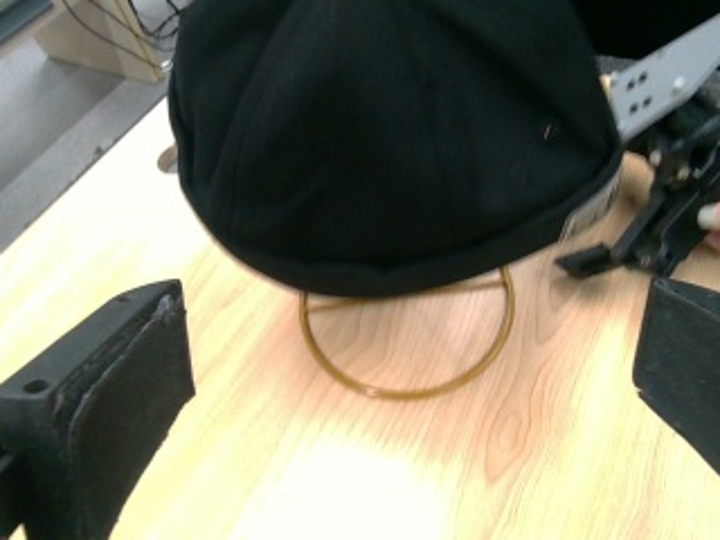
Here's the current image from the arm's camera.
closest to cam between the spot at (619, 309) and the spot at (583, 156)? The spot at (583, 156).
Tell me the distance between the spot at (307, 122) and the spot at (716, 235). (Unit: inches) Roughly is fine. 13 in.
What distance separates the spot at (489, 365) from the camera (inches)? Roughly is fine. 13 in.
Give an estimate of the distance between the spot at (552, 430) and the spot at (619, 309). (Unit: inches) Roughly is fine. 4 in.
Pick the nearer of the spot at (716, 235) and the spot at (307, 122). The spot at (307, 122).
